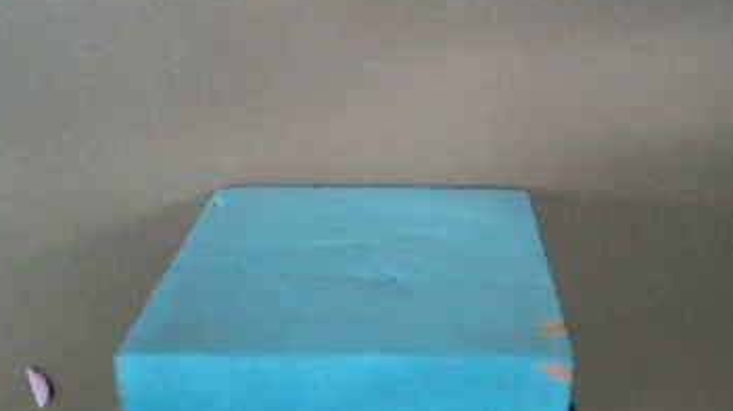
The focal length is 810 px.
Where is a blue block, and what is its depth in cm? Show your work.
Position in the image: (345, 357)
Endpoints: (122, 397), (569, 397)
Apparent size = 569 - 122 = 447 px
Real size ~ 5.9 cm
Depth = focal length * real size / apparent size = 810 * 5.9 / 447 = 10.7 cm
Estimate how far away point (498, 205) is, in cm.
14.9
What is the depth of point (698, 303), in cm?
16.8
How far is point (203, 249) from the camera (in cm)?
13.0
